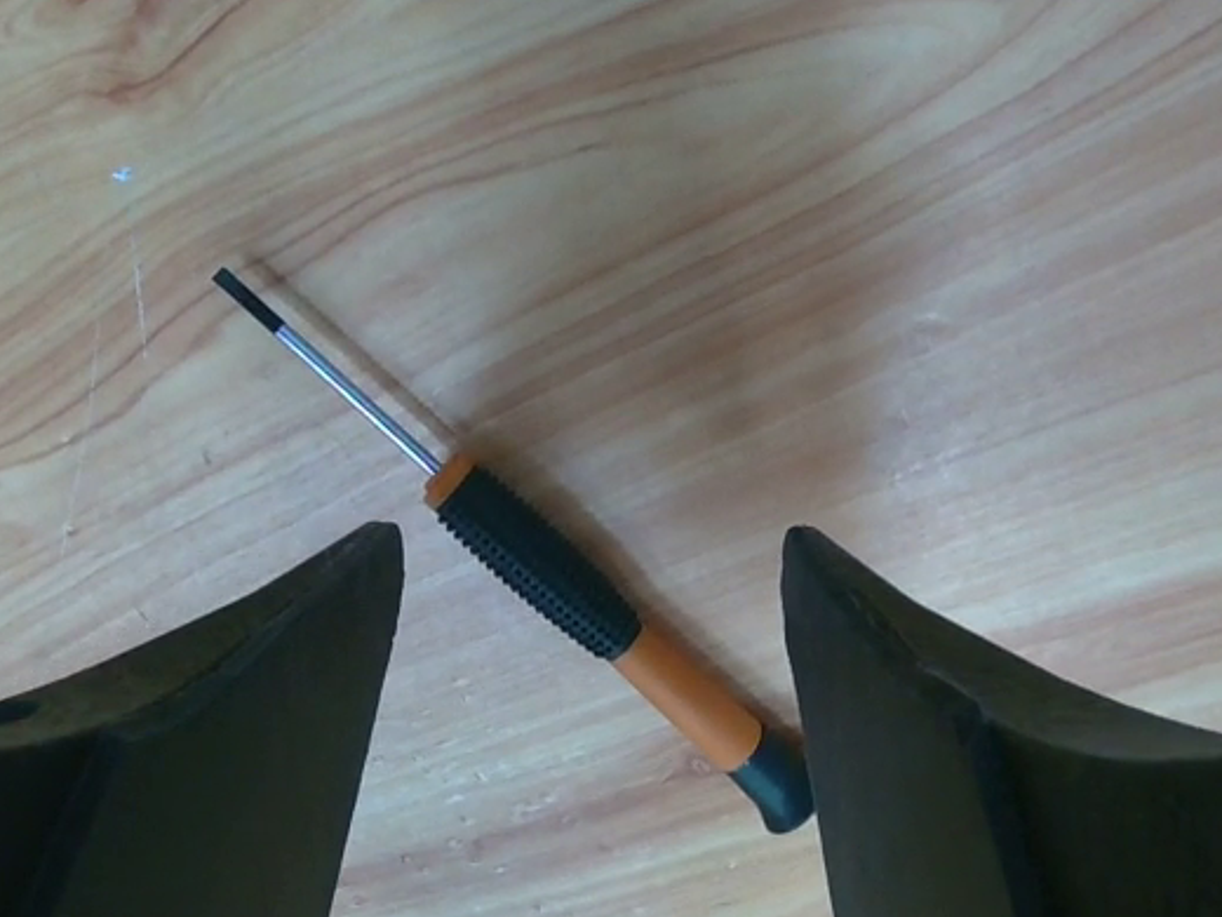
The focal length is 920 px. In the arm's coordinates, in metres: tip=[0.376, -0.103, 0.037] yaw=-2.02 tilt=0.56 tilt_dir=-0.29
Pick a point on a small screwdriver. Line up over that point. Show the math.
Small screwdriver: at (485, 516)
Spot straight below the gripper: (603, 502)
Error right in the image ~ -0.019 m
Error up in the image ~ 0.001 m
Image right, in the arm's axes = (cos(yaw), sin(yaw)) = (cos(-2.02), sin(-2.02)) = (-0.434, -0.901)
Image up, in the arm's axes = (-sin(yaw), cos(yaw)) = (0.901, -0.434)
Move = error right * image right + error up * image up = -0.019 * (-0.434, -0.901) + 0.001 * (0.901, -0.434) = (0.009, 0.017) m
Goal = tip + move = (0.376, -0.103) + (0.009, 0.017) = (0.385, -0.086) m
Distance to move = sqrt(0.009**2 + 0.017**2) = 0.019 m
Lined up to begin with (within 0.02 m)? 0.019 < 0.02, so yes
